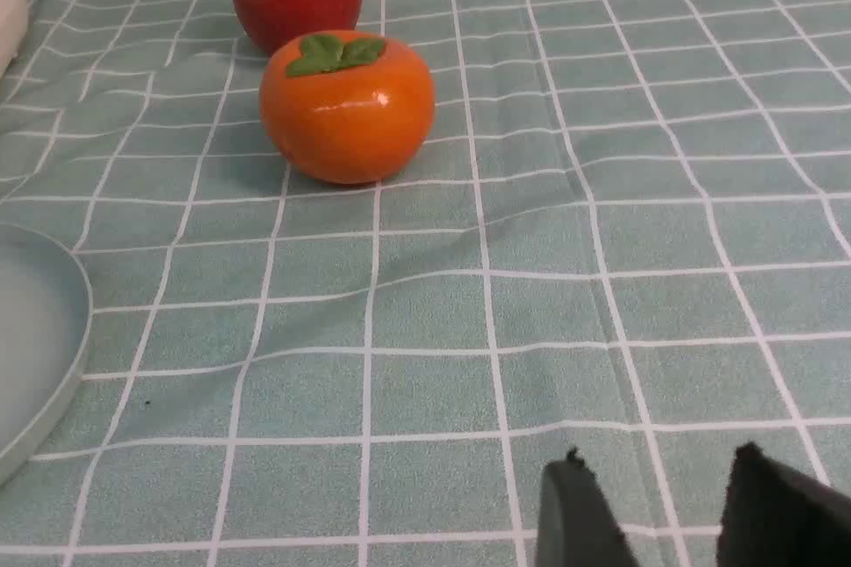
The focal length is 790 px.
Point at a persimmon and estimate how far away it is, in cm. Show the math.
Position in the image: (346, 93)
Edges: (260, 107), (434, 107)
Span in the image = 434 − 260 = 174 px
True span ≈ 8.2 cm
Distance = focal length × true span / span in the image = 790 × 8.2 / 174 = 37.2 cm
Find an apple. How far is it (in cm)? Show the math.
Position in the image: (268, 23)
Edges: (241, 25), (355, 25)
Span in the image = 355 − 241 = 114 px
True span ≈ 6.9 cm
Distance = focal length × true span / span in the image = 790 × 6.9 / 114 = 47.8 cm
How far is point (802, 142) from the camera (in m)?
0.36
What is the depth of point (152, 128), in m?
0.46
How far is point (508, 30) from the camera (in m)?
0.49
